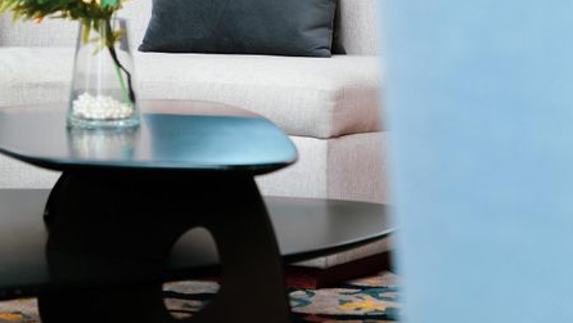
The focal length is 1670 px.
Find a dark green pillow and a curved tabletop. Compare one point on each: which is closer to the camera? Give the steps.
Dark green pillow: pixel (243, 8), depth ≈ 445.8 cm
Curved tabletop: pixel (140, 144), depth ≈ 290.3 cm
Compare the depths: 290.3 < 445.8
Closer: curved tabletop
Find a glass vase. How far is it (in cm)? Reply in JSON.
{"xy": [103, 77], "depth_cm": 320.6}
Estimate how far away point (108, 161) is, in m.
2.72
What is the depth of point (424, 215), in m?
1.50
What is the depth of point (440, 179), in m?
1.49
